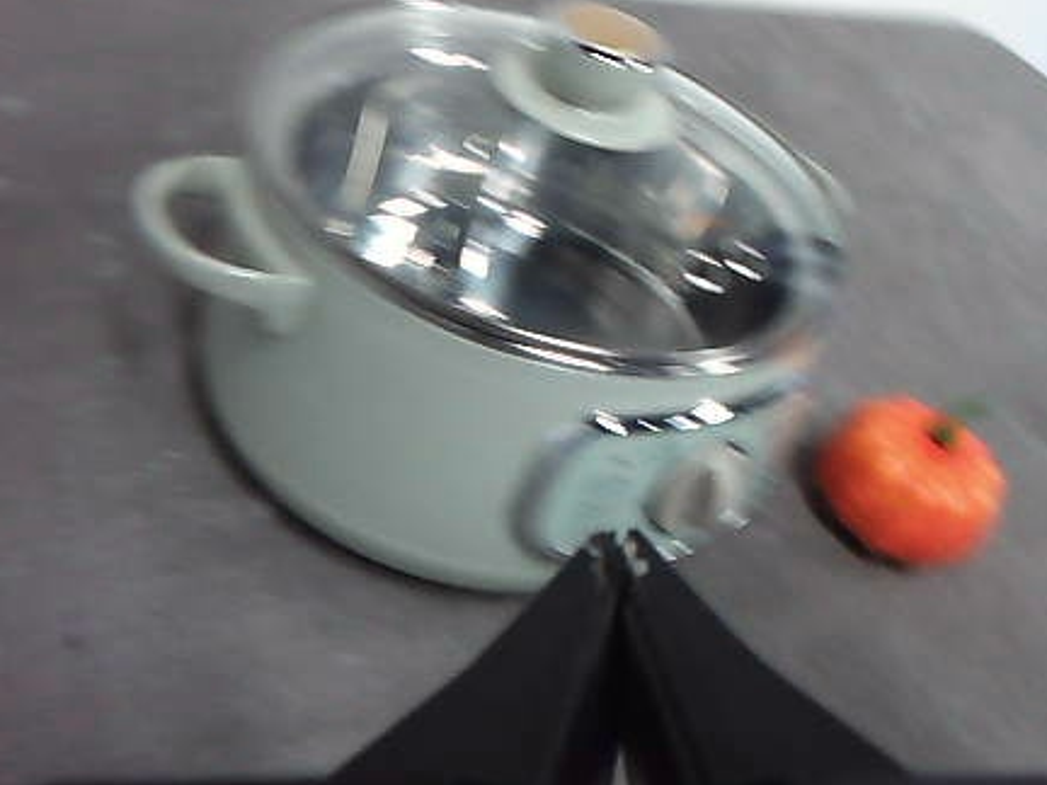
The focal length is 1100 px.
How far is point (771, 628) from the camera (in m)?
0.470
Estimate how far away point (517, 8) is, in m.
0.889
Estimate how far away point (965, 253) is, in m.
0.781
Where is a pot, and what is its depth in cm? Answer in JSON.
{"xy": [430, 417], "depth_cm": 35.9}
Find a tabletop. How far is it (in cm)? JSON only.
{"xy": [18, 565], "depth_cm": 39.0}
